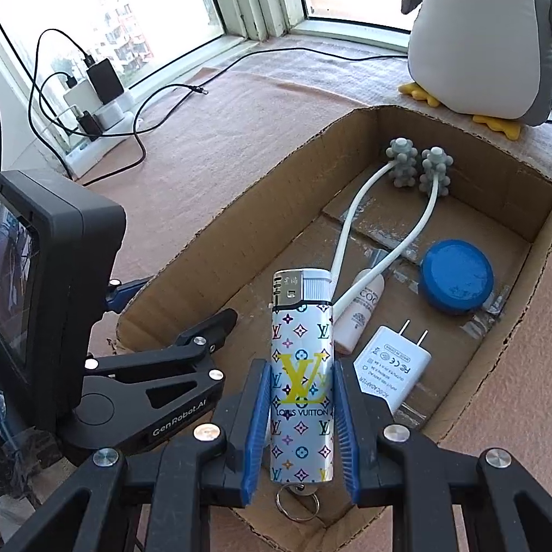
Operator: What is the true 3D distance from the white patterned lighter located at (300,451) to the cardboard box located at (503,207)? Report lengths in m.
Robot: 0.219 m
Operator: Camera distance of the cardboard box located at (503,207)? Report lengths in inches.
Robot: Depth: 8.5 in.
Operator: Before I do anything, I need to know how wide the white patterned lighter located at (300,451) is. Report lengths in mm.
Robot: 20 mm wide.
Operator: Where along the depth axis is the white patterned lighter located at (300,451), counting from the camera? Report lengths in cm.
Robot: It's 10.4 cm away.
